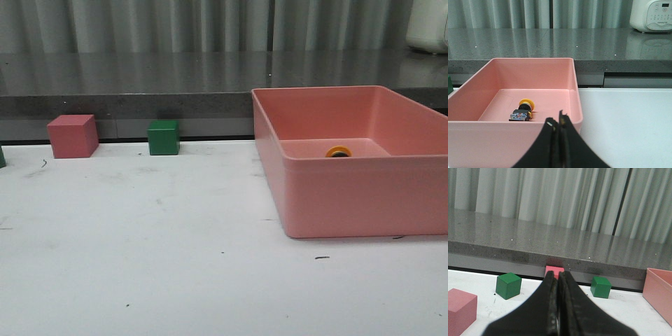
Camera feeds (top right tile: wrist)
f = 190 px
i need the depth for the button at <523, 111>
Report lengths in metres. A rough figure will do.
0.43 m
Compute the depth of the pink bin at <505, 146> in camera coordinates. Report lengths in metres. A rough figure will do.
0.30 m
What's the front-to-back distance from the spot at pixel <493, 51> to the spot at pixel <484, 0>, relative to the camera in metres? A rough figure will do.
0.47 m
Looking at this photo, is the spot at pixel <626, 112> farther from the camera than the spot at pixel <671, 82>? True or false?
false
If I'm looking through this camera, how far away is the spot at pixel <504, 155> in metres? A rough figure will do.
0.31 m
